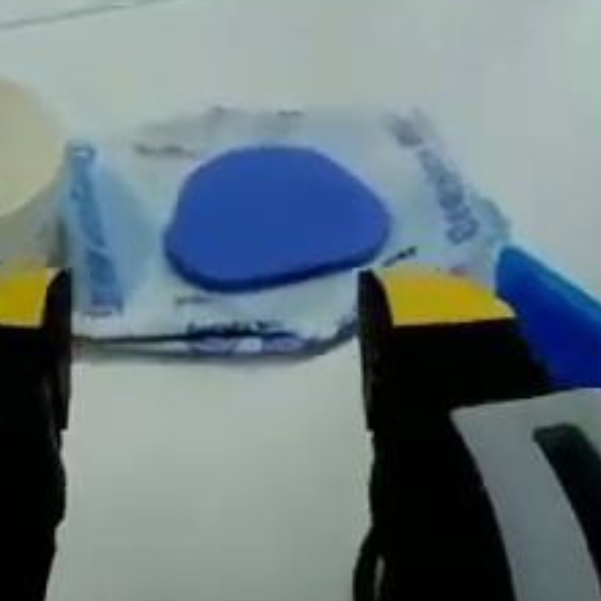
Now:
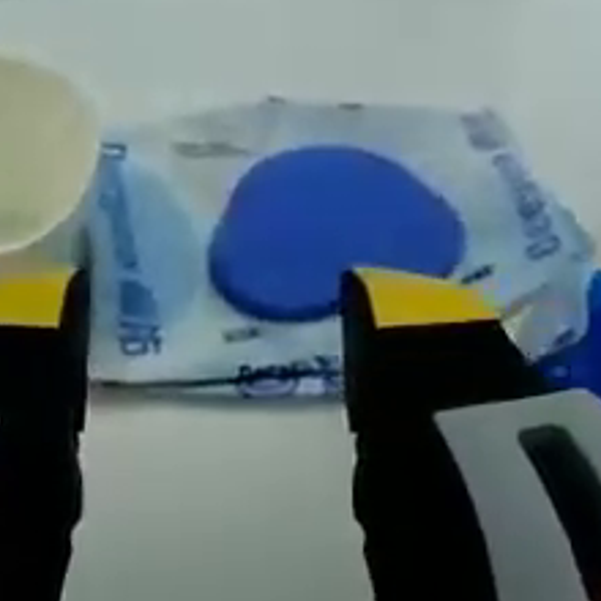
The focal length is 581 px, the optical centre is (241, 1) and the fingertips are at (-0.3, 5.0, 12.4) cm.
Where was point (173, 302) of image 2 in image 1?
[132, 273]
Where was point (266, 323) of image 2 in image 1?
[213, 293]
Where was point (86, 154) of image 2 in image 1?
[56, 146]
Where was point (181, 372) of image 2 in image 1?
[138, 330]
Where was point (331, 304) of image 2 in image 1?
[270, 279]
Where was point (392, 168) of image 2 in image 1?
[325, 163]
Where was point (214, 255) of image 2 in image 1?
[168, 237]
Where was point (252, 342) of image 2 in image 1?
[199, 306]
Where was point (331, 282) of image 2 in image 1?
[268, 258]
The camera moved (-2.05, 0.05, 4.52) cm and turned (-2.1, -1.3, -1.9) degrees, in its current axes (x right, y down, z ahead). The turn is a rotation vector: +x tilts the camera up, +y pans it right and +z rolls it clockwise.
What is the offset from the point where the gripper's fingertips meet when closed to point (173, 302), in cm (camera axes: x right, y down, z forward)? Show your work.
In image 1: (132, 273)
Lens distortion: significant, but it mostly cancels in the depth
With the camera's turn undone = (132, 273) rotated by (2.1, 1.3, 1.9) degrees = (139, 243)
Parallax in y = 243 - 302 = -59 px
Pixels from centre = 243 - 1 = 242 px
Depth = (focal length · move down - pixels from centre · move ahead) / parallax = (581 · 0.05 - 242 · 4.52) / (-59) = (29.05 - 1093.84) / (-59) = -1064.79 / (-59) = 18.0 cm
Right of the camera ≈ -2.3 cm
Down from the camera ≈ 10.4 cm
Offset = (right, down, depth) - fingertips = (-2.3, 10.4, 18.0) - (-0.3, 5.0, 12.4) = (-2.0, 5.4, 5.6) cm
Between the fingers? no
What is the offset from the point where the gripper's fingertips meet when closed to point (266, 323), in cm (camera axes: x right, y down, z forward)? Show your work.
In image 1: (213, 293)
Lens distortion: too large to triangulate
Depth by eye ≈ 18.1 cm
Right of the camera ≈ 0.9 cm
Down from the camera ≈ 11.3 cm
Offset = (right, down, depth) - fingertips = (0.9, 11.3, 18.1) - (-0.3, 5.0, 12.4) = (1.2, 6.3, 5.7) cm
Between the fingers? no
